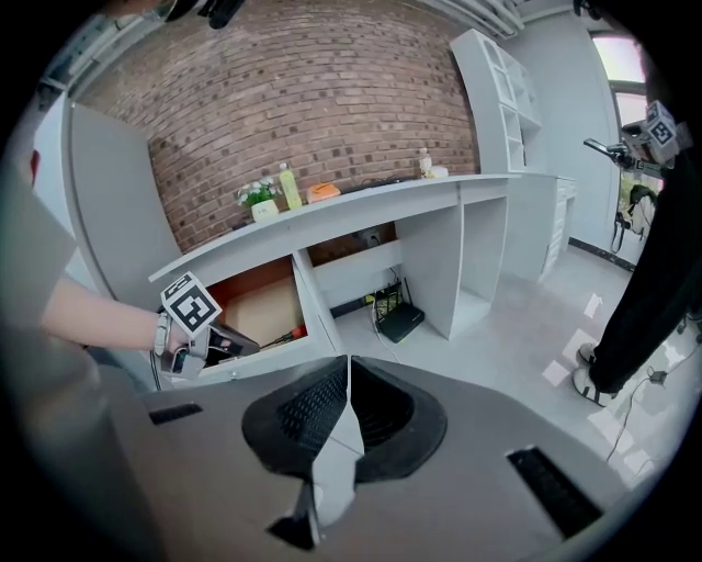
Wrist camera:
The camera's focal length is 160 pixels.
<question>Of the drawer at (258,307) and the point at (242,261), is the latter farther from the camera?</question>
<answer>Nope.</answer>
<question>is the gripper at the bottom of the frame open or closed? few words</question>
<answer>Looks closed, or nearly so.</answer>
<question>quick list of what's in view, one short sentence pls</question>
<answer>A white desk with an open drawer, a potted plant, a yellow-green bottle, an orange item, a black router, a brick wall, shelves and people.</answer>
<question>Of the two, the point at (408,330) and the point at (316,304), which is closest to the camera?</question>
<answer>The closer one is the point at (316,304).</answer>
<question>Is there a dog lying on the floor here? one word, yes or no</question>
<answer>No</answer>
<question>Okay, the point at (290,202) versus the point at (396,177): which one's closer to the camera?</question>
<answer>The point at (290,202), by the look of it.</answer>
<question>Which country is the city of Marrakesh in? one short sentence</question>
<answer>Marrakesh is in Morocco.</answer>
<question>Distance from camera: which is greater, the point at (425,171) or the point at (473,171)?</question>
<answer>The point at (473,171).</answer>
